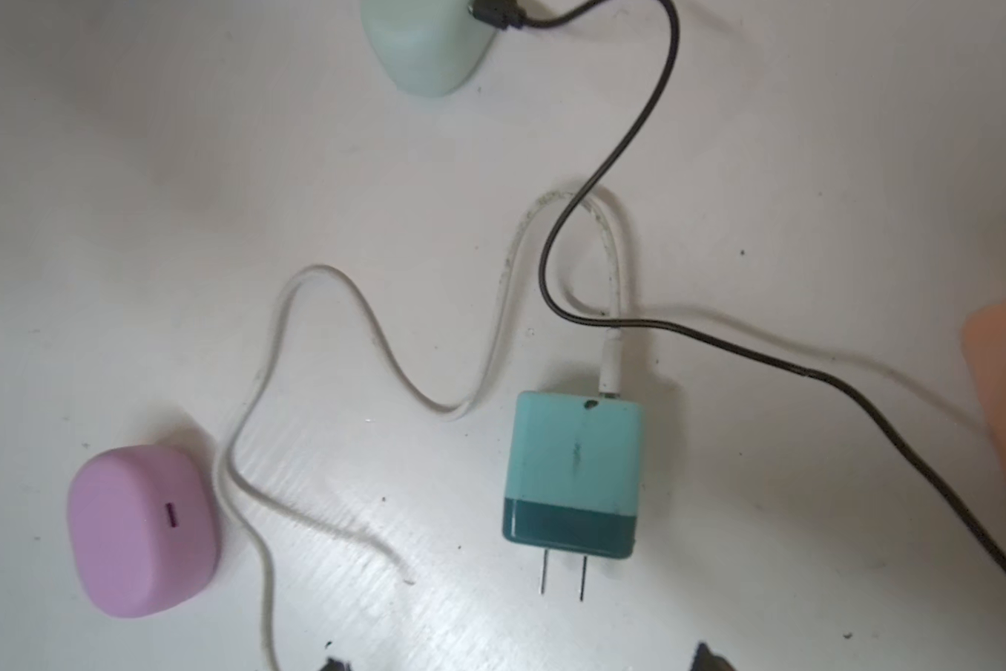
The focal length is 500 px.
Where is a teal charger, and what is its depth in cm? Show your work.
Location: (574, 473)
Edge pixels: (508, 468), (639, 478)
Size in pixels = √((639 − 508)² + (478 − 468)²) = 131 px
Real size ≈ 4.0 cm
Depth = focal length × real size / size in pixels = 500 × 4.0 / 131 = 15.3 cm
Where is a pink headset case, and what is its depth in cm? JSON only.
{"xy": [142, 531], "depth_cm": 17.8}
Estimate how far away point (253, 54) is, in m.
0.210
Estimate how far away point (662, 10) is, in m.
0.182
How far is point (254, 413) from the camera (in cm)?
20.2
